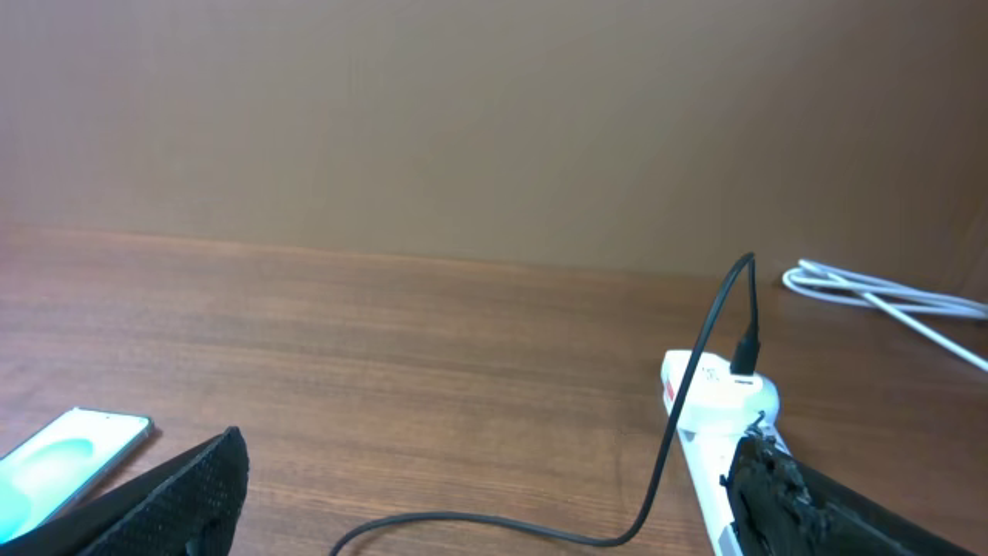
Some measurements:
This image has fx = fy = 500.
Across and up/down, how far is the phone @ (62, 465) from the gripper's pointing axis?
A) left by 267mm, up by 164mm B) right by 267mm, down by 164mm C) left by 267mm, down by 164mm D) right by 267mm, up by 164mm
C) left by 267mm, down by 164mm

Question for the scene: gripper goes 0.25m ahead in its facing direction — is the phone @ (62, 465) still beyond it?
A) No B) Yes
A) No

